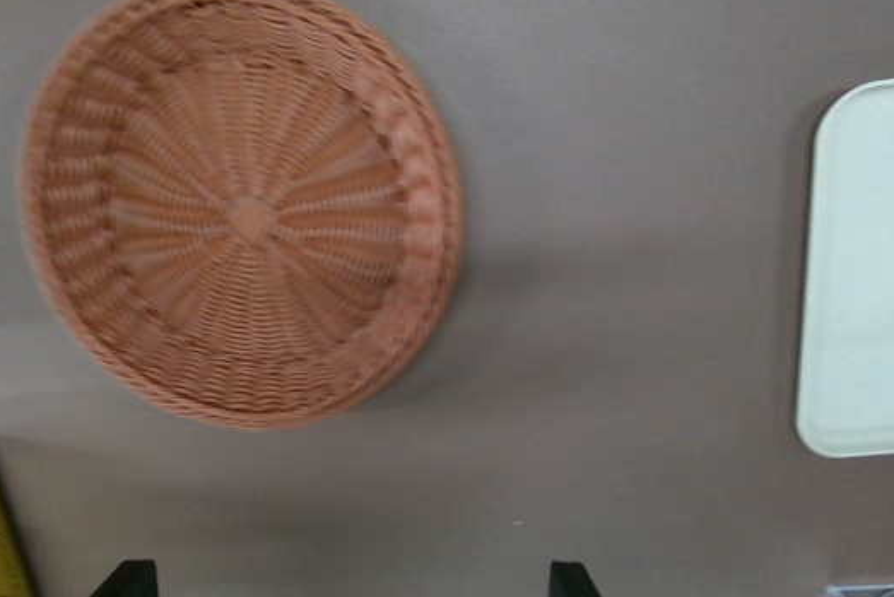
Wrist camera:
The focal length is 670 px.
**how far forward must the claw go to be level with the basket at pixel [245, 197]
No need to be exact.**
~13 inches.

**Up or down, and how much, to bring the fingers in line with the basket at pixel [245, 197] in the wrist camera picture? No need to be exact.**
5 inches up.

**Please report the left/right offset of the basket at pixel [245, 197] from the gripper. No need to be exact.**
4 inches to the left.

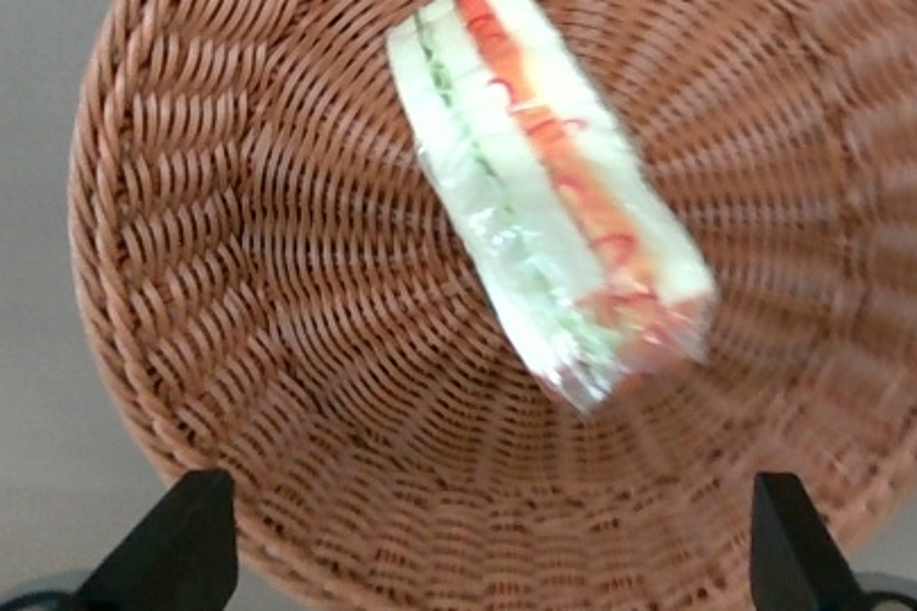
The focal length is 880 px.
**how far forward must the claw go to be level with the sandwich at pixel [549, 195]
No need to be exact.**
~2 inches.

**Up or down, and how much, to bring the fingers in line with the basket at pixel [173, 218] in the wrist camera picture? No need to be exact.**
1 inch up.

**Please report the left/right offset of the basket at pixel [173, 218] from the gripper. No need to be exact.**
5 inches to the left.

